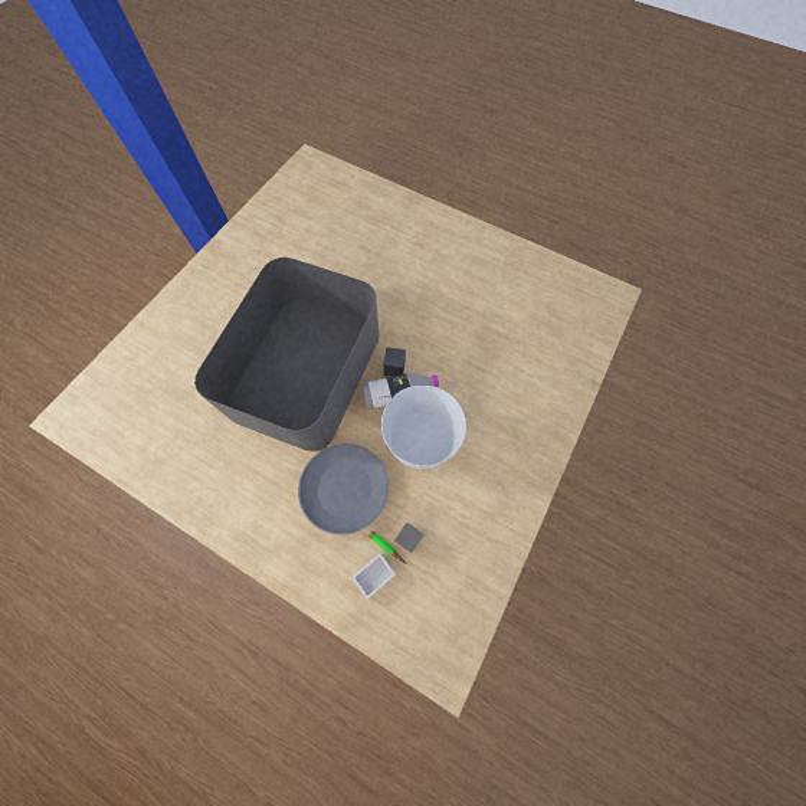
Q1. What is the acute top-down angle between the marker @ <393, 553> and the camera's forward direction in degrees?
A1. 53°

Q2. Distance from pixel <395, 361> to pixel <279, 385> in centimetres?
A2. 30.1 centimetres

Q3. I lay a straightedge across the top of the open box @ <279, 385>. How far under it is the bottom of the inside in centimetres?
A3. 16.2 centimetres

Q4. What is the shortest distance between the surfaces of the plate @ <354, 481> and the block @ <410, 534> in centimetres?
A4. 5.8 centimetres

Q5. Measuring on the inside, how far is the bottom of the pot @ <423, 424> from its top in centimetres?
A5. 11.9 centimetres

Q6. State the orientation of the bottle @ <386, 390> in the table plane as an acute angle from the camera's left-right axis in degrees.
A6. 14°

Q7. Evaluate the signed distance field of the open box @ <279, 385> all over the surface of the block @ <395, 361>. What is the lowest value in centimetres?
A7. 4.2 centimetres

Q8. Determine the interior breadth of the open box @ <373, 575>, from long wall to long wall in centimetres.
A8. 4.4 centimetres

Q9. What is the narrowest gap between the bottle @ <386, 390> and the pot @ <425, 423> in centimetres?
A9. 1.9 centimetres

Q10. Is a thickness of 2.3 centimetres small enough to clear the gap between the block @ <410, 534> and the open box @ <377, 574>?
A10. Yes

